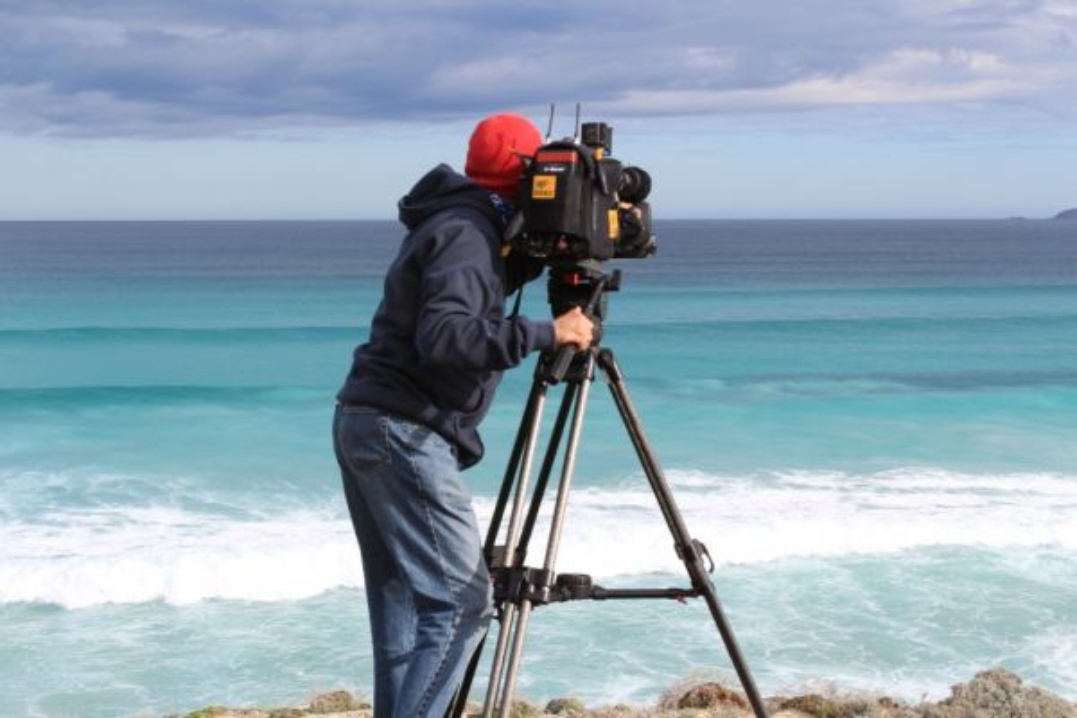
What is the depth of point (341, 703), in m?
5.121
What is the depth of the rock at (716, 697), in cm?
492.6
